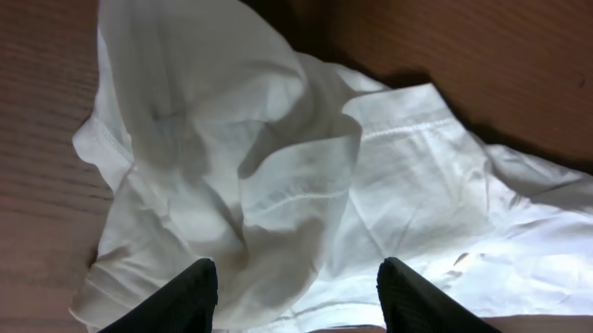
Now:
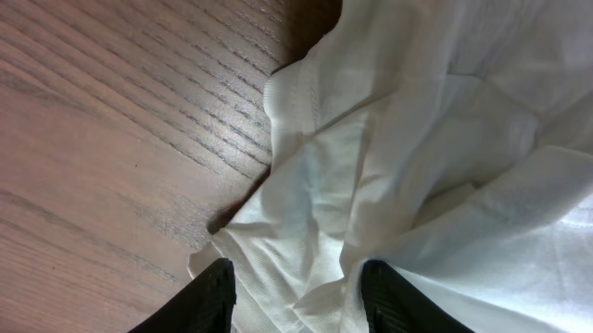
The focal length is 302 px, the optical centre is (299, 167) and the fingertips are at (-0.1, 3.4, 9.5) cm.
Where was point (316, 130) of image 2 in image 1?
[132, 164]
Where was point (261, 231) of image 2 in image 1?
[120, 255]
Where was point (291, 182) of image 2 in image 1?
[126, 208]
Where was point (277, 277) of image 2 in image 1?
[146, 284]
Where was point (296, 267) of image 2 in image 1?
[158, 271]
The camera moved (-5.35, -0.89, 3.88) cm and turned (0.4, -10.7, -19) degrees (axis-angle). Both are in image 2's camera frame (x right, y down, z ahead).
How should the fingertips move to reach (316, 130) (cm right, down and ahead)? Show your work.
Match in image 1: (132, 164)
Lens distortion: small
Without the rotation = (132, 164) rotated by (-0.4, 10.7, 19) degrees = (207, 125)
Parallax in x = 207 - 316 = -109 px
Pixels from centre = 207 - 299 = -92 px
Depth = (focal length * move right - pixels from centre * move ahead) / parallax = (302 * (-5.35) - (-92) * 3.88) / (-109) = (-1615.7 - (-356.96)) / (-109) = -1258.74 / (-109) = 11.5 cm
Right of the camera = (x - centre x) * depth / focal length = (316 - 299) * 11.5 / 302 = 0.6 cm
Down from the camera = (y - centre y) * depth / focal length = (130 - 167) * 11.5 / 302 = -1.4 cm
Offset = (right, down, depth) - fingertips = (0.6, -1.4, 11.5) - (-0.1, 3.4, 9.5) = (0.7, -4.8, 2.0) cm
Would the fingertips close on that exact spot? no
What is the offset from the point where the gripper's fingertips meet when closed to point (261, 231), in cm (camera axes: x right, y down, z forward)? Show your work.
Match in image 1: (120, 255)
Lens distortion: small
Without the rotation = (120, 255) rotated by (-0.4, 10.7, 19) degrees = (172, 200)
Parallax in x = 172 - 261 = -89 px
Pixels from centre = 172 - 299 = -127 px
Depth = (focal length * move right - pixels from centre * move ahead) / parallax = (302 * (-5.35) - (-127) * 3.88) / (-89) = (-1615.7 - (-492.76)) / (-89) = -1122.94 / (-89) = 12.6 cm
Right of the camera = (x - centre x) * depth / focal length = (261 - 299) * 12.6 / 302 = -1.6 cm
Down from the camera = (y - centre y) * depth / focal length = (231 - 167) * 12.6 / 302 = 2.7 cm
Offset = (right, down, depth) - fingertips = (-1.6, 2.7, 12.6) - (-0.1, 3.4, 9.5) = (-1.5, -0.7, 3.1) cm
Would the fingertips close on that exact spot? no
